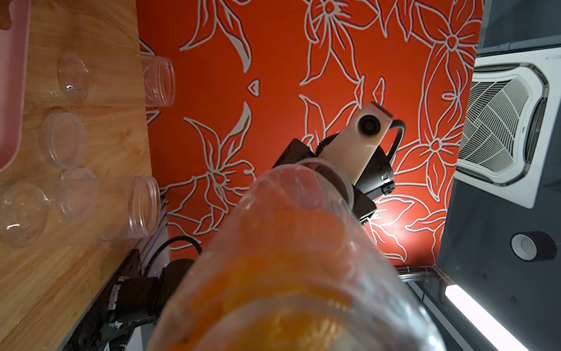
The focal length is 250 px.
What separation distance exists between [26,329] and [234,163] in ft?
1.67

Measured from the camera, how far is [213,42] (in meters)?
0.64

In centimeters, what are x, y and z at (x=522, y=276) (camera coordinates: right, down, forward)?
(221.2, 85.6, 230.0)

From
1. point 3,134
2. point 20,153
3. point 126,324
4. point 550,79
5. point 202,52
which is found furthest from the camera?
point 550,79

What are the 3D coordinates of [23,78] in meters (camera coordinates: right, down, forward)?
(-0.244, -0.087, 0.244)

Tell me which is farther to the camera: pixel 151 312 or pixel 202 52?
pixel 202 52

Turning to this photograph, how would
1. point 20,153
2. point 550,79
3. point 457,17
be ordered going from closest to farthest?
point 20,153
point 457,17
point 550,79

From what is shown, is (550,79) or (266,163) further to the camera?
(550,79)

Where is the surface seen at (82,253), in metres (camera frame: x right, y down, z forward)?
(-0.274, 0.100, 0.369)

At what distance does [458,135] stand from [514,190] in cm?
130.6

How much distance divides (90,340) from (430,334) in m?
0.46

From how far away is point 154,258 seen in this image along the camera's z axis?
637 millimetres

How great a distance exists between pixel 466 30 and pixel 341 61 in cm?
38.5

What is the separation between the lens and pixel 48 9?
0.952ft

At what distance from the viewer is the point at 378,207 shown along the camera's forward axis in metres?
0.83

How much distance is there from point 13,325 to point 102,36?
371 millimetres

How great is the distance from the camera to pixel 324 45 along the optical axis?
66.6 centimetres

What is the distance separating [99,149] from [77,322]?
8.90 inches

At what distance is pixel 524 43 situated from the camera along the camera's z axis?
1663 millimetres

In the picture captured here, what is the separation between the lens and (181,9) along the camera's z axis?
60.6cm

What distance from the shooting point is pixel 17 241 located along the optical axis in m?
0.26

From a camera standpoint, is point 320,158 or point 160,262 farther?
point 160,262

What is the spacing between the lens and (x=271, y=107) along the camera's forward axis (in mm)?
700
